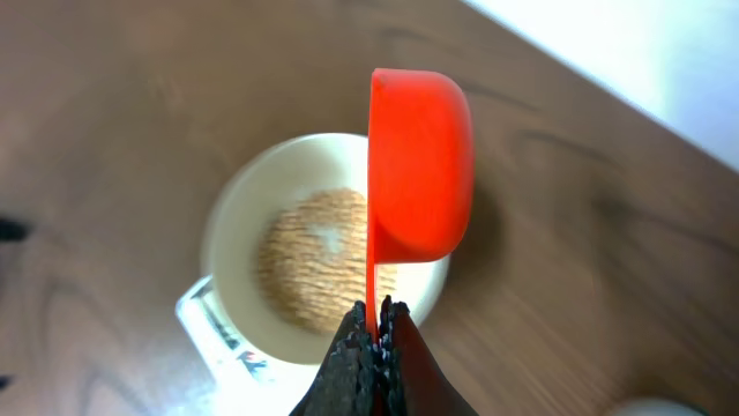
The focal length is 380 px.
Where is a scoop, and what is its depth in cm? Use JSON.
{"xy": [422, 163], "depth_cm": 10.0}
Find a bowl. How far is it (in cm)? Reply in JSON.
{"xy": [316, 162], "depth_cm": 31.6}
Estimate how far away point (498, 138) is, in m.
0.381
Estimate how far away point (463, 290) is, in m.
0.334
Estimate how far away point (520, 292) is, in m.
0.326
